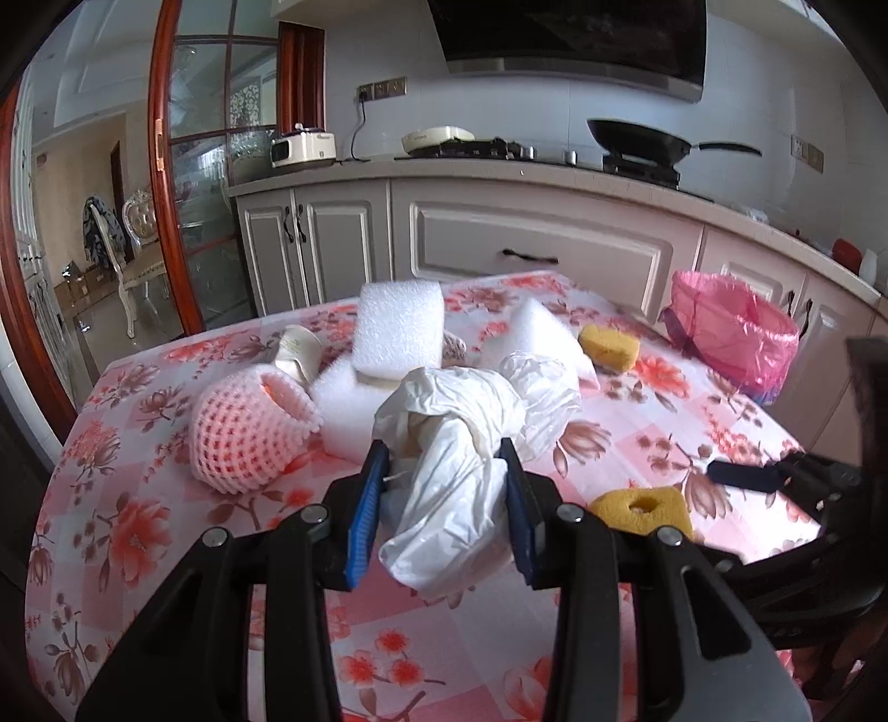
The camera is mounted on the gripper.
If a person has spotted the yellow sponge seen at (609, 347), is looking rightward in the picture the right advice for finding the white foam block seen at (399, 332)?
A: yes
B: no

B: no

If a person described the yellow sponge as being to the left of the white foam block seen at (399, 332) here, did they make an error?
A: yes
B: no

A: yes

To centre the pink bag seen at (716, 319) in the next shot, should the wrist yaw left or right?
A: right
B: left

A: right

